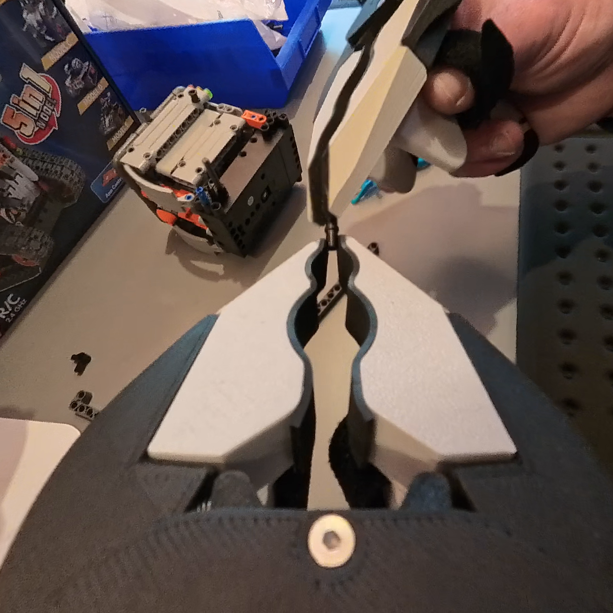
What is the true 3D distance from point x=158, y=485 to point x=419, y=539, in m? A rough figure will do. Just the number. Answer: 0.04
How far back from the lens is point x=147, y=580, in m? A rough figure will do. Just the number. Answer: 0.05
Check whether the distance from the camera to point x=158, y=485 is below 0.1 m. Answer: yes
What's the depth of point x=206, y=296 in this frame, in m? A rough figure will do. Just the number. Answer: 0.33
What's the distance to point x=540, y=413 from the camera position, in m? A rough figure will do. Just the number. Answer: 0.07
